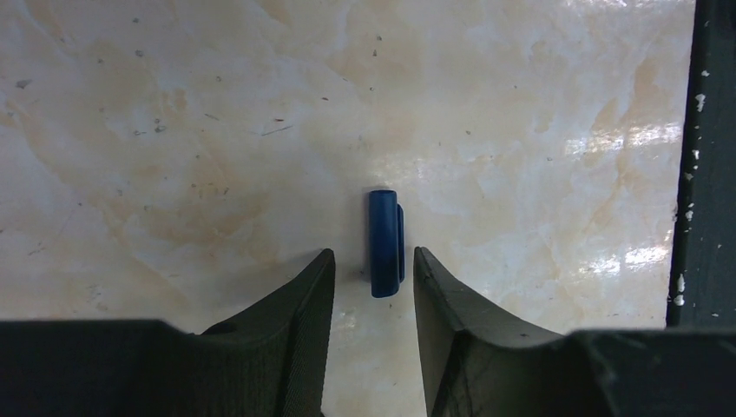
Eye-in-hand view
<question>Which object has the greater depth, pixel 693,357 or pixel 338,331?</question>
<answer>pixel 338,331</answer>
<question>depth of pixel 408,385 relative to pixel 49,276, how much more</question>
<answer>around 39 mm</answer>
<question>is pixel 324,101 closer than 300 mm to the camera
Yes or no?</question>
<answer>yes</answer>
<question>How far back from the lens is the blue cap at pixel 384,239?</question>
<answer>around 148 mm</answer>
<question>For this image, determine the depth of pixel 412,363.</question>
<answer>around 172 mm</answer>
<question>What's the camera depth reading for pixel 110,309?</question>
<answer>around 141 mm</answer>
